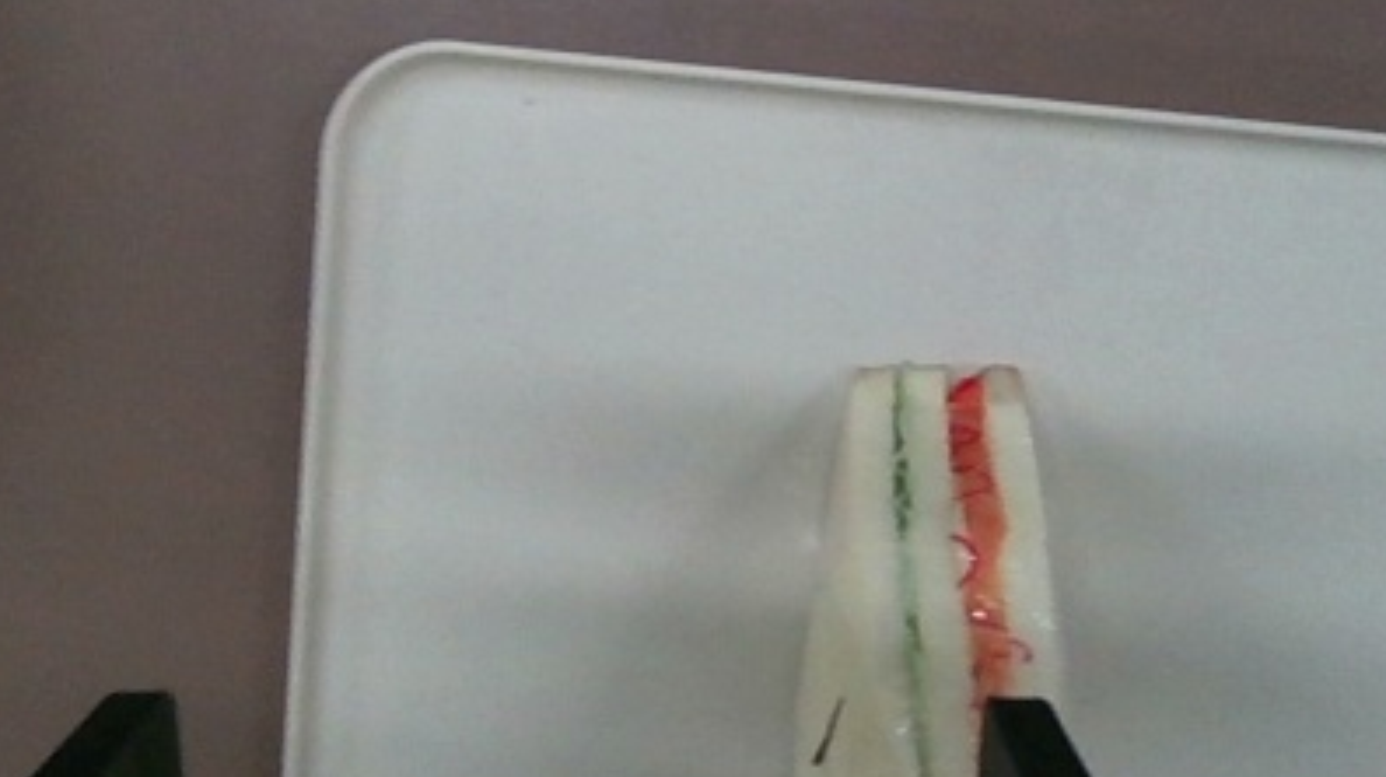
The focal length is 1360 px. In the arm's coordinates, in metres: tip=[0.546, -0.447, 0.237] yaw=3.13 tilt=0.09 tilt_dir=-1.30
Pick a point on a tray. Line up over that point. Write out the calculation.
Tray: at (617, 470)
Going straight down, the gripper lands at: (665, 398)
Error right in the picture ≈ -0.014 m
Error up in the picture ≈ -0.021 m
Picture right, in the arm's axes = (cos(yaw), sin(yaw)) = (cos(3.13), sin(3.13)) = (-1.000, 0.012)
Picture up, in the arm's axes = (-sin(yaw), cos(yaw)) = (-0.012, -1.000)
Move = error right · picture right + error up · picture up = -0.014 · (-1.000, 0.012) + (-0.021) · (-0.012, -1.000) = (0.014, 0.021) m
Goal = tip + move = (0.546, -0.447) + (0.014, 0.021) = (0.560, -0.426) m
Length of the move = √(0.014² + 0.021²) = 0.025 m
Lined up to begin with (within 0.02 m)? 0.025 ≥ 0.02, so no
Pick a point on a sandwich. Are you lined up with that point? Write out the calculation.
Sandwich: at (936, 631)
Going straight down, the gripper lands at: (665, 398)
Error right in the picture ≈ 0.072 m
Error up in the picture ≈ -0.054 m
Picture right, in the arm's axes = (cos(yaw), sin(yaw)) = (cos(3.13), sin(3.13)) = (-1.000, 0.012)
Picture up, in the arm's axes = (-sin(yaw), cos(yaw)) = (-0.012, -1.000)
Move = error right · picture right + error up · picture up = 0.072 · (-1.000, 0.012) + (-0.054) · (-0.012, -1.000) = (-0.071, 0.055) m
Goal = tip + move = (0.546, -0.447) + (-0.071, 0.055) = (0.475, -0.392) m
Length of the move = √((-0.071)² + 0.055²) = 0.090 m
Lined up (within 0.02 m)? 0.090 ≥ 0.02, so no
